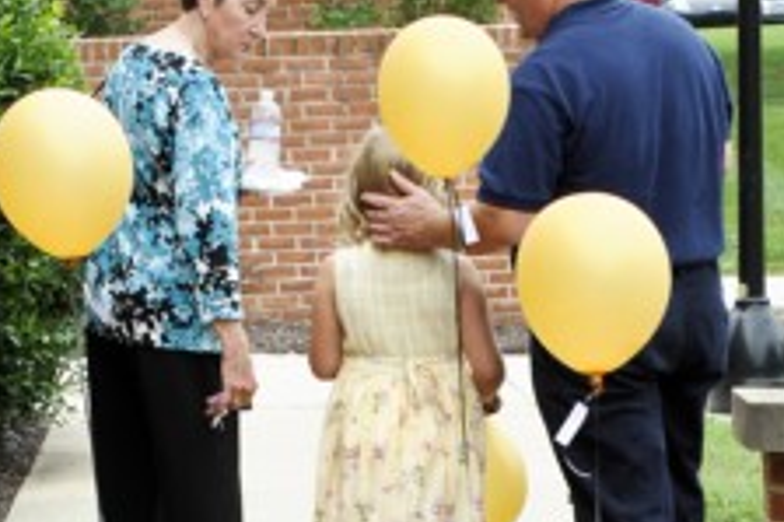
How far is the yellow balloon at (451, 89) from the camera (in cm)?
654.7
